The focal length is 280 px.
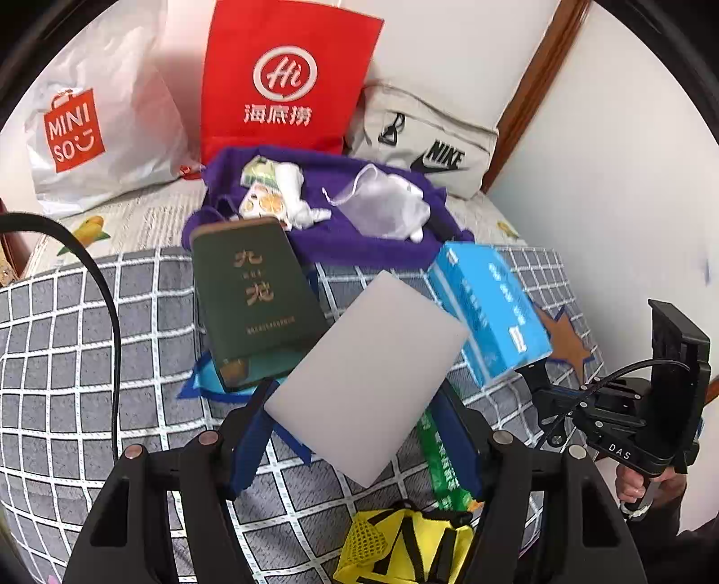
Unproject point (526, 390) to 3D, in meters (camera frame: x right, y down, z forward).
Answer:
(0.204, 0.093, 0.272)

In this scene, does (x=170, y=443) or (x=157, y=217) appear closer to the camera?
(x=170, y=443)

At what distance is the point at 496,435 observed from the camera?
0.073 metres

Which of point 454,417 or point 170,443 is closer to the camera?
point 454,417

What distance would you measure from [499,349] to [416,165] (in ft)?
1.154

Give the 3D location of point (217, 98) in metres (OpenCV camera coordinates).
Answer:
(-0.186, -0.291, 0.255)

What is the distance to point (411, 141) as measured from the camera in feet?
1.298

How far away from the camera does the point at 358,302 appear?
0.388 feet

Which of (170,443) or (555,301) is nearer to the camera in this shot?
(170,443)

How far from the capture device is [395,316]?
0.116 meters

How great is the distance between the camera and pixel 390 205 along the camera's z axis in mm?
330

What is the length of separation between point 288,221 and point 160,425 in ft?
0.795

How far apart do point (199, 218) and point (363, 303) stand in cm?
19.7

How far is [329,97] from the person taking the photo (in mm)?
302

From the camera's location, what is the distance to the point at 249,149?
32.9 centimetres

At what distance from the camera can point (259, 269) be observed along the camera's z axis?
0.184m

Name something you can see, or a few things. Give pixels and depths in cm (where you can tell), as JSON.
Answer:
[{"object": "white Miniso bag", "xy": [90, 126]}, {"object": "mesh pouch", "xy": [386, 202]}, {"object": "purple fabric tray", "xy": [359, 243], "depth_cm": 27.6}, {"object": "red paper bag", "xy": [287, 77]}, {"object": "white foam sponge block", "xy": [368, 378], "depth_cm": 10.3}, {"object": "grey Nike bag", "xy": [427, 139], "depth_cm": 40.0}]

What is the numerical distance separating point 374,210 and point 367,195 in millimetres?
25
